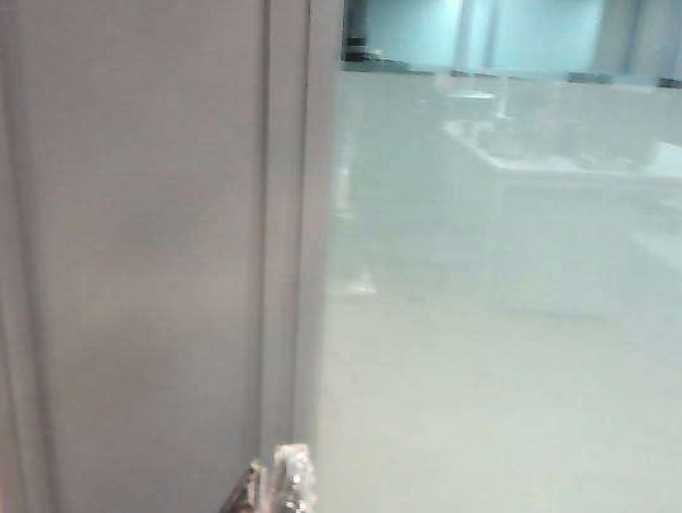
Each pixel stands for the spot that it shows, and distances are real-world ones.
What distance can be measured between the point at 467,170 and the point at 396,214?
0.07 meters

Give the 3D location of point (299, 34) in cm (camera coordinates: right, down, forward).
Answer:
(-3.0, -16.1, 41.8)

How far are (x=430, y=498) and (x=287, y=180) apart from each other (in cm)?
33.6

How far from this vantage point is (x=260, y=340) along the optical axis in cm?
49.3

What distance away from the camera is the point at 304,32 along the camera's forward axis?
0.42 meters

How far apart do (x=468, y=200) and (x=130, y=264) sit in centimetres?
28.9

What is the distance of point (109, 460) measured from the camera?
53.5 cm

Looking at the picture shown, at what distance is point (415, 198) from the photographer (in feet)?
1.58

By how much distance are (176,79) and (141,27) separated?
44mm

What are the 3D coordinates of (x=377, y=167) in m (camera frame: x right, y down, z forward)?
(0.030, -0.073, 0.474)

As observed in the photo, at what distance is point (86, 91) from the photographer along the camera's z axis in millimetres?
440

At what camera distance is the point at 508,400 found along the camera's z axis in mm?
527

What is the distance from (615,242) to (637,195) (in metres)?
0.04

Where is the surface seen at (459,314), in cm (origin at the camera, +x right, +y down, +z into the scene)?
(10.4, 5.1, 50.7)

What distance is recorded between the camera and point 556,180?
1.579 feet

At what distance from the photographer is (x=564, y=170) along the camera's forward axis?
0.48 m

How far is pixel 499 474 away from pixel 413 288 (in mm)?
202

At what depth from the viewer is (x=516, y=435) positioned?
1.759 ft
